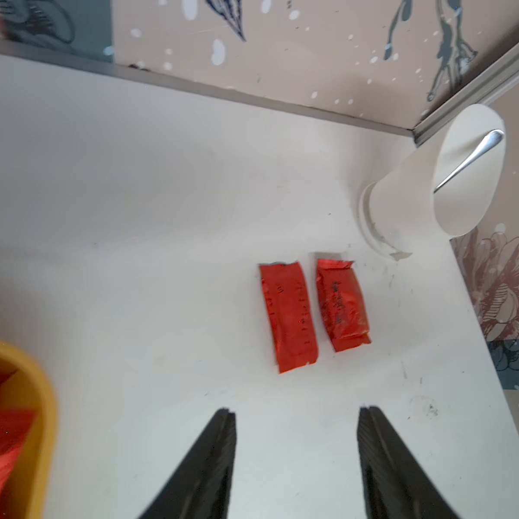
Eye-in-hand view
left or right to line up w/ the red foil tea bag at (343, 314)? -> Right.
How much more must the gripper move forward for its fingers to be level with the red foil tea bag at (343, 314)? -> 0.211 metres.
